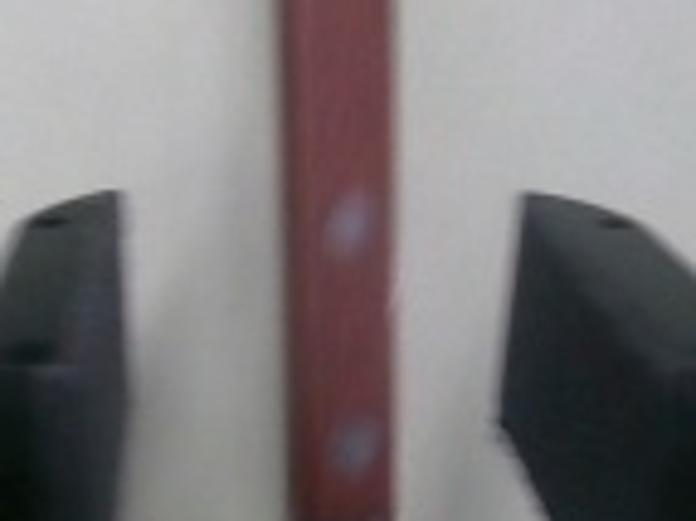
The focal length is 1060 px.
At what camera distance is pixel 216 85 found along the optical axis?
0.477ft

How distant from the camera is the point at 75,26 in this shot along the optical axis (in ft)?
0.466

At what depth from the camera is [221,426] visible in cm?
13.5

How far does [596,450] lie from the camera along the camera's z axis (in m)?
0.092

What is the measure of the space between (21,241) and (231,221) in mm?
46

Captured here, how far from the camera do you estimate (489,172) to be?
153 mm

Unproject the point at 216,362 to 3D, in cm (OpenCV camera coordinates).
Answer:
(-1.7, 1.3, 13.6)

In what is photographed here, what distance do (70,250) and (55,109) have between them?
0.049m

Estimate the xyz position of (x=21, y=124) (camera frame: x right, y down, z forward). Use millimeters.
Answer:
(-43, -18, 137)

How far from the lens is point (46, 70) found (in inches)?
5.50

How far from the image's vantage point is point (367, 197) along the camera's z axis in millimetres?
140

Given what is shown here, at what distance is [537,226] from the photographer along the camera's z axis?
106mm

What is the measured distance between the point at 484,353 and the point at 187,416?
0.042 metres
